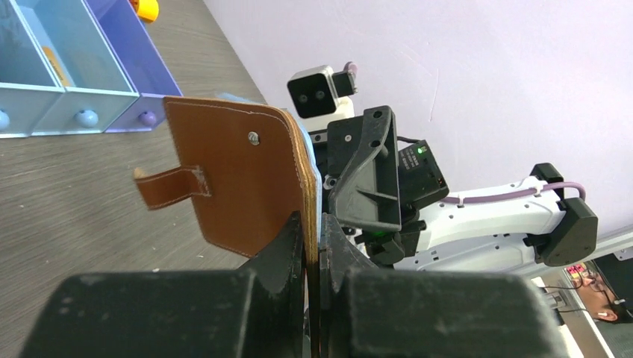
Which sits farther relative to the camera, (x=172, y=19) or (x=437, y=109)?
(x=437, y=109)

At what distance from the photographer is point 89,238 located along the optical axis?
30.5 cm

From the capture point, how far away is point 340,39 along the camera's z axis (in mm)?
739

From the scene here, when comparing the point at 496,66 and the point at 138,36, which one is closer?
the point at 138,36

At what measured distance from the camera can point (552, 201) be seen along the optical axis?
0.38m

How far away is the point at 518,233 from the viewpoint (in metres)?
0.44

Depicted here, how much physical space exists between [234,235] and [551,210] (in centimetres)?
37.5

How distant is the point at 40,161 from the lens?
0.992 feet

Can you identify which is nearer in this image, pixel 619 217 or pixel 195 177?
pixel 195 177

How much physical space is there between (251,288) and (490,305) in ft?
0.09

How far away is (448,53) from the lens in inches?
27.28

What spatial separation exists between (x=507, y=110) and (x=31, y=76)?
78.3 cm

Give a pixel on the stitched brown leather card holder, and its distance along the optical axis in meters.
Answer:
[239,171], 0.166 meters

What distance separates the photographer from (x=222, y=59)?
721 mm

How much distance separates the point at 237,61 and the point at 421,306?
2.727ft

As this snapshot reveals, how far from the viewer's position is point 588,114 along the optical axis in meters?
0.66

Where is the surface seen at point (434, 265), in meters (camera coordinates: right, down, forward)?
(0.177, 0.128, 0.483)

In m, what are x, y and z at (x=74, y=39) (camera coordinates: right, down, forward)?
(-0.273, -0.159, 0.359)
